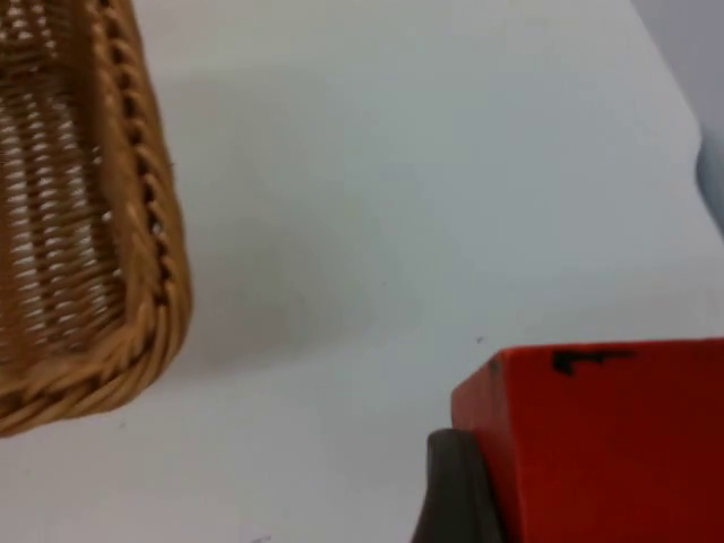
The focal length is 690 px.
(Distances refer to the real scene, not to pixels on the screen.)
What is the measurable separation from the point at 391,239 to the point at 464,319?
6.9cm

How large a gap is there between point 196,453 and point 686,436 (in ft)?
1.10

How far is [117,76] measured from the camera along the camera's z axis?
0.28 metres

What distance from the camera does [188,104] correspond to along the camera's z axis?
0.46 meters

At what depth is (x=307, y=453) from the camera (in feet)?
1.28

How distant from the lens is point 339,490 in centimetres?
38.7

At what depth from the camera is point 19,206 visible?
0.40 metres

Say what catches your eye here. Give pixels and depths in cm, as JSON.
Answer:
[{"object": "basket", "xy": [102, 226], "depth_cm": 40.8}, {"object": "red block", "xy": [611, 434], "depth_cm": 8.5}]

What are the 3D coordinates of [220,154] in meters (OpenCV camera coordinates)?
(-0.091, -0.089, 0.448)

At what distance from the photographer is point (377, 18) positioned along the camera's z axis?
0.50 meters

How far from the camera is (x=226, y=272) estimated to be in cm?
42.2

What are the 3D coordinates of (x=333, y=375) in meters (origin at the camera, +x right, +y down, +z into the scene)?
(-0.016, 0.050, 0.408)

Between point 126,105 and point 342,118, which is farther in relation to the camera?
point 342,118

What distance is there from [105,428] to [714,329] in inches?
14.79

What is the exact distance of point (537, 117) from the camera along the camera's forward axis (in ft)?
1.59

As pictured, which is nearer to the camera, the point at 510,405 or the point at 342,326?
the point at 510,405

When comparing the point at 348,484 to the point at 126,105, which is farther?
the point at 348,484

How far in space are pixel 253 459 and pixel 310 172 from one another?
0.609ft
